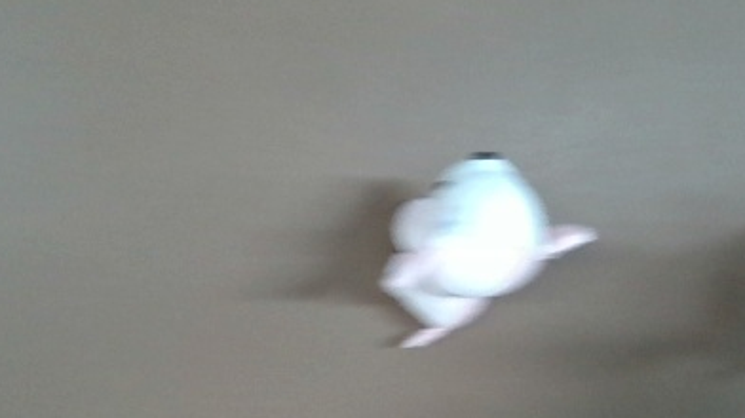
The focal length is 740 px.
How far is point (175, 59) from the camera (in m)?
0.641
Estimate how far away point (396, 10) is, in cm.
67.5
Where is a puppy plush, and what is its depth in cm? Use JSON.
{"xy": [474, 236], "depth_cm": 55.0}
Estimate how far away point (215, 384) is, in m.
0.686
